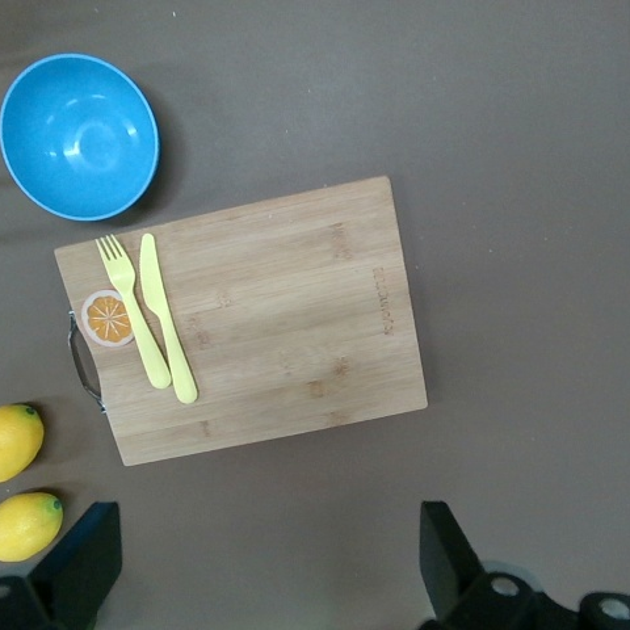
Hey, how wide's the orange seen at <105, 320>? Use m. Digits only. 0.048
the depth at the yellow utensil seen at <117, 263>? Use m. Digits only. 0.488
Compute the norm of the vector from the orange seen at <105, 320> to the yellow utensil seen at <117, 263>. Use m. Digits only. 0.059
